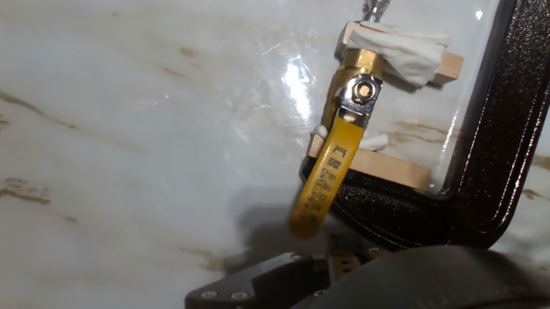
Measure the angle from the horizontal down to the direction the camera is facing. 89 degrees
